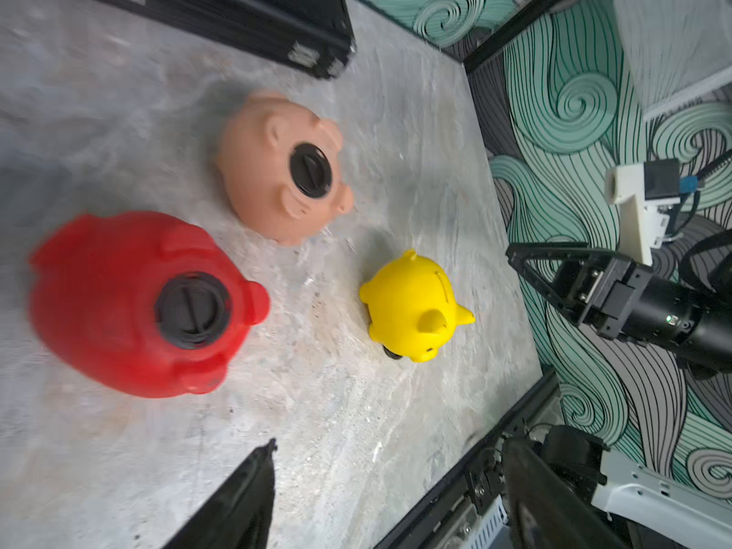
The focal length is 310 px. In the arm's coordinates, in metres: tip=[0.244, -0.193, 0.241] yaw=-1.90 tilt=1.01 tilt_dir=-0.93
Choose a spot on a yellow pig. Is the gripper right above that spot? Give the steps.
Yellow pig: at (417, 313)
Spot straight below the gripper: (204, 412)
Error right in the image: about 0.178 m
Error up in the image: about 0.091 m
Image right, in the arm's axes = (cos(yaw), sin(yaw)) = (cos(-1.90), sin(-1.90)) = (-0.323, -0.946)
Image up, in the arm's axes = (-sin(yaw), cos(yaw)) = (0.946, -0.323)
Move = error right * image right + error up * image up = 0.178 * (-0.323, -0.946) + 0.091 * (0.946, -0.323) = (0.029, -0.198) m
Target = tip + move = (0.244, -0.193) + (0.029, -0.198) = (0.273, -0.391) m
Distance to move = sqrt(0.029^2 + (-0.198)^2) = 0.200 m
Lined up (within 0.02 m)? 0.200 >= 0.02, so no
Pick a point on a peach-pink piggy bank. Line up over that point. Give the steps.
Peach-pink piggy bank: at (289, 193)
Spot straight below the gripper: (204, 412)
Error right in the image: about 0.016 m
Error up in the image: about 0.160 m
Image right, in the arm's axes = (cos(yaw), sin(yaw)) = (cos(-1.90), sin(-1.90)) = (-0.323, -0.946)
Image up, in the arm's axes = (-sin(yaw), cos(yaw)) = (0.946, -0.323)
Move = error right * image right + error up * image up = 0.016 * (-0.323, -0.946) + 0.160 * (0.946, -0.323) = (0.146, -0.067) m
Target = tip + move = (0.244, -0.193) + (0.146, -0.067) = (0.390, -0.260) m
Distance to move = sqrt(0.146^2 + (-0.067)^2) = 0.161 m
Lined up already (within 0.02 m)? 0.161 >= 0.02, so no
